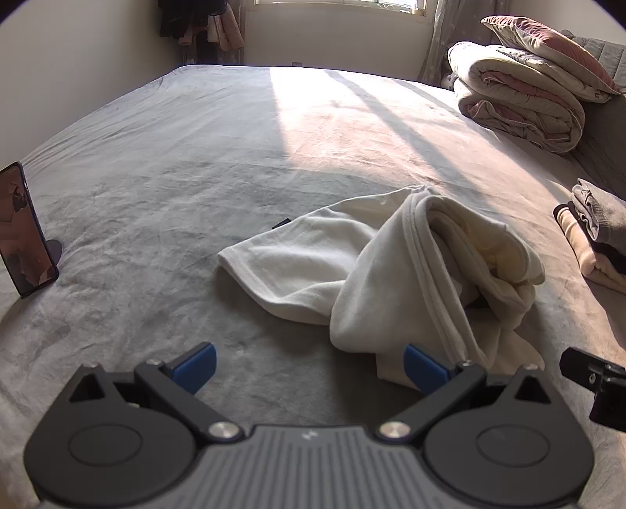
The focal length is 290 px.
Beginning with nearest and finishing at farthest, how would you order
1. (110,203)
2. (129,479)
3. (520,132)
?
(129,479), (110,203), (520,132)

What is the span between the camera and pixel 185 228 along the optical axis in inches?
12.81

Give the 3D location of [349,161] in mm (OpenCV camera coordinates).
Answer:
(67, -188, 456)

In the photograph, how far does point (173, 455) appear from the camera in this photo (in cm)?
4.8

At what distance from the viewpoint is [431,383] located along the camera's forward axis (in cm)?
10.6

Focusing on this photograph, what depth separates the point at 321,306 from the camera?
0.24m

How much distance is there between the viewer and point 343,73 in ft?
3.70

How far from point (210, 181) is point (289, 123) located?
0.28m

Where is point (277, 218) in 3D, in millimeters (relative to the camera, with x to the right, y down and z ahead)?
(-38, -68, 347)

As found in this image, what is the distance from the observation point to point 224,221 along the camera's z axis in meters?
0.34

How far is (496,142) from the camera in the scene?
64.0 centimetres

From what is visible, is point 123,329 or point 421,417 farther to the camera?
point 123,329

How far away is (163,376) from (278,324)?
16.8 cm

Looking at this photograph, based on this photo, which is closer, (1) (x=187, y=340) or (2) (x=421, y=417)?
(2) (x=421, y=417)

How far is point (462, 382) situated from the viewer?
0.08 metres

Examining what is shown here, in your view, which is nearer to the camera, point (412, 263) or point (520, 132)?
point (412, 263)

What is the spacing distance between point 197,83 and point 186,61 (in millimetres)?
1521

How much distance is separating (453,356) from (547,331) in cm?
20.2

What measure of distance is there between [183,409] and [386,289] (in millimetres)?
159

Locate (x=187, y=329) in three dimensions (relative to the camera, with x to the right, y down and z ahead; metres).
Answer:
(-0.106, 0.048, 0.238)

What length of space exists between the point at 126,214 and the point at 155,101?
30.62 inches

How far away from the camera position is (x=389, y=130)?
0.59 metres

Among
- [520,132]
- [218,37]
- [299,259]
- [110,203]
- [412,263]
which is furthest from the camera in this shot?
[218,37]
